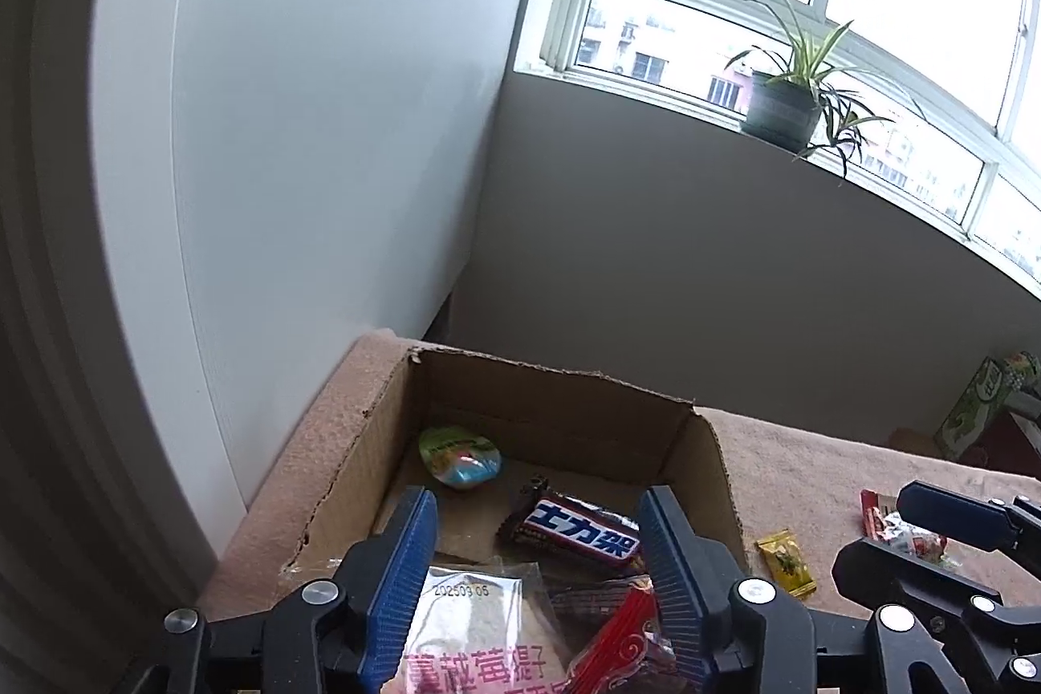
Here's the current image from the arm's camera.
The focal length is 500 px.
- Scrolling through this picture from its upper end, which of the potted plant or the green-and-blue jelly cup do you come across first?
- The potted plant.
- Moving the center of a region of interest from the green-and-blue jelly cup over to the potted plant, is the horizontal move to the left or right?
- Right.
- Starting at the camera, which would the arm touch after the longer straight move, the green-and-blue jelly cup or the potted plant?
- The potted plant.
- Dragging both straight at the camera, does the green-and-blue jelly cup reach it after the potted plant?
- No.
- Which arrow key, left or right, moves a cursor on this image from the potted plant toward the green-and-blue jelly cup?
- Left.
